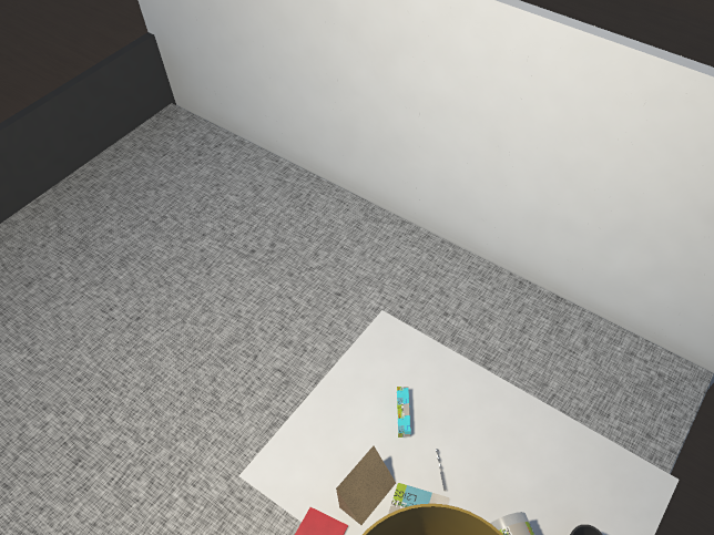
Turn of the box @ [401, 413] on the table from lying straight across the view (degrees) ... 90
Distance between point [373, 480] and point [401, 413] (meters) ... 0.131
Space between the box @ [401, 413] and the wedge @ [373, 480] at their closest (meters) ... 0.063
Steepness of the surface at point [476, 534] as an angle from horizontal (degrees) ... 89
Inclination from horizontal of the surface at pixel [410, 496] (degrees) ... 0
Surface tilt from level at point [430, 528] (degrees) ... 87
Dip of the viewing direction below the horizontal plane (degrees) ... 51
